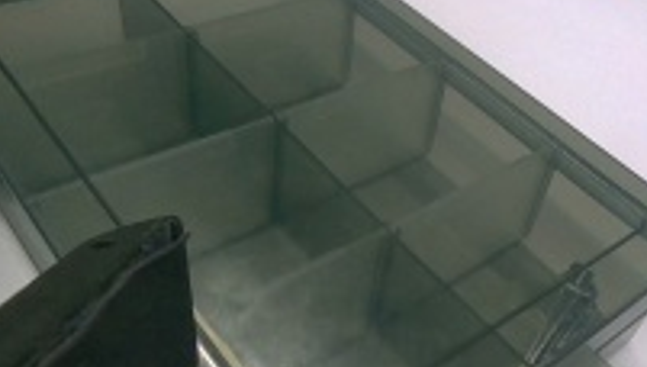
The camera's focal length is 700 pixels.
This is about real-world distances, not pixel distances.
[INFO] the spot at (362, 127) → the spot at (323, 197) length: 4.1 cm
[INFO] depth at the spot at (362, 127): 21.8 cm
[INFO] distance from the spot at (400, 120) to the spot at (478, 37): 11.1 cm
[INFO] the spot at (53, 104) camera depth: 19.7 cm
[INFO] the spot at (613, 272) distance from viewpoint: 15.4 cm
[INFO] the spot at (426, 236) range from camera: 16.6 cm
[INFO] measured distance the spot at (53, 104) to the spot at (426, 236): 10.4 cm
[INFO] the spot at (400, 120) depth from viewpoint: 22.7 cm
